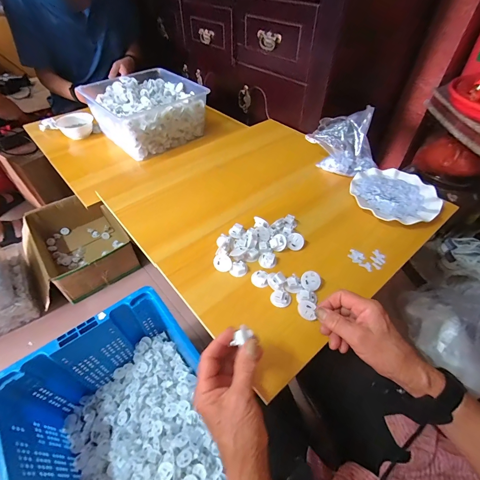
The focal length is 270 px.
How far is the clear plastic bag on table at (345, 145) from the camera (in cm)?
67.6
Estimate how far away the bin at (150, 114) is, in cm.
89.6
